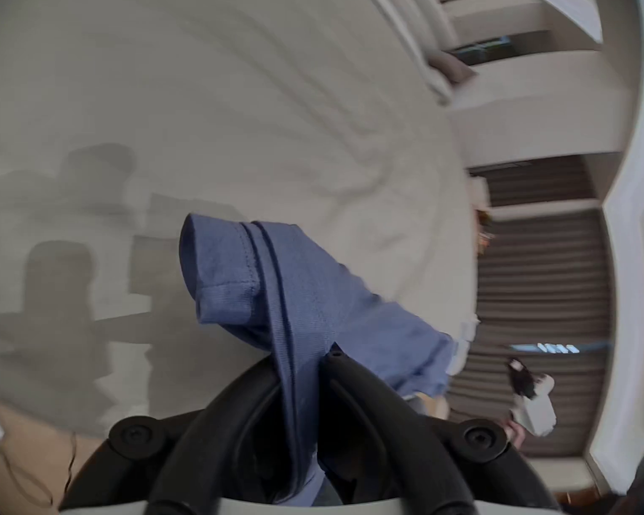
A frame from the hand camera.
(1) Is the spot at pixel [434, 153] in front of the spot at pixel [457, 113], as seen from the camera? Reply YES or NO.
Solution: YES
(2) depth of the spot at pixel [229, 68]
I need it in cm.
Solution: 15.3
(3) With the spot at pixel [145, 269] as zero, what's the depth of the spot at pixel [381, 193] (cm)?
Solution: 20.0
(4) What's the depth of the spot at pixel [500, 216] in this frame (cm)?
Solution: 294.0
